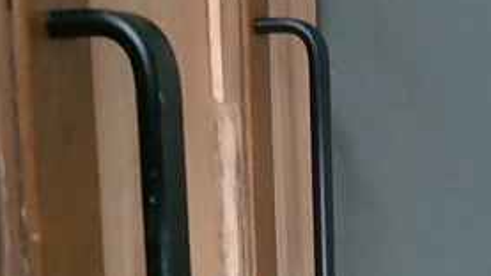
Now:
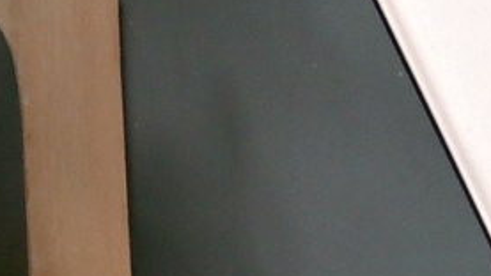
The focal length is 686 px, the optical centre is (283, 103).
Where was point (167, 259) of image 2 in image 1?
[359, 198]
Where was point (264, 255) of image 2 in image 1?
[456, 196]
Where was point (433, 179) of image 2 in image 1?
out of view
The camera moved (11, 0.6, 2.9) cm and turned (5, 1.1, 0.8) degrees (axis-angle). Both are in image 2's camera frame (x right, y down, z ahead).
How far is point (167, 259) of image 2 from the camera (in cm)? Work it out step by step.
In image 1: (359, 198)
Lens distortion: small
With the camera's turn undone = (359, 198) rotated by (-5, -1.1, -0.8) degrees = (349, 259)
Disparity in x = 349 - 167 = 182 px
Pixels from centre = 349 - 283 = 66 px
Depth = (focal length × move right - pixels from centre × move ahead) / disparity = (686 × 11 - 66 × 2.9) / 182 = (7546 - 191.4) / 182 = 7354.6 / 182 = 40.4 cm
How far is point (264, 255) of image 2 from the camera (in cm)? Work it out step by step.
In image 1: (456, 196)
Lens distortion: small
With the camera's turn undone = (456, 196) rotated by (-5, -1.1, -0.8) degrees = (446, 255)
Disparity in x = 446 - 264 = 182 px
Pixels from centre = 446 - 283 = 163 px
Depth = (focal length × move right - pixels from centre × move ahead) / disparity = (686 × 11 - 163 × 2.9) / 182 = (7546 - 472.7) / 182 = 7073.3 / 182 = 38.9 cm
